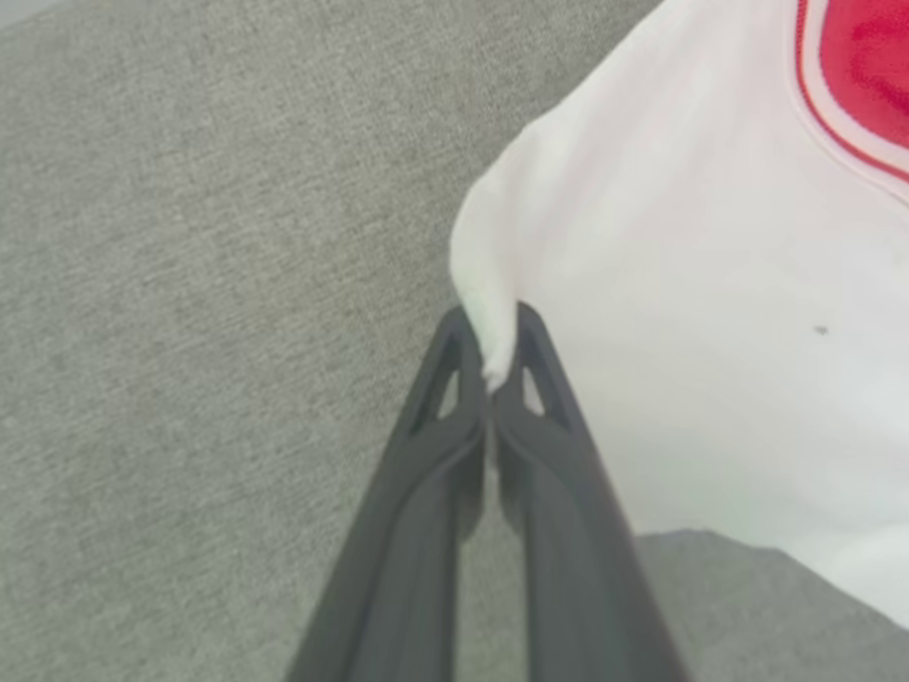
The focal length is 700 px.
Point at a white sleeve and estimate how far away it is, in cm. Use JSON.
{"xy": [791, 358], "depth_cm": 15.4}
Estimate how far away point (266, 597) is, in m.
0.152
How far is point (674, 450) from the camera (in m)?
0.152
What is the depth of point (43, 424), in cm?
16.1
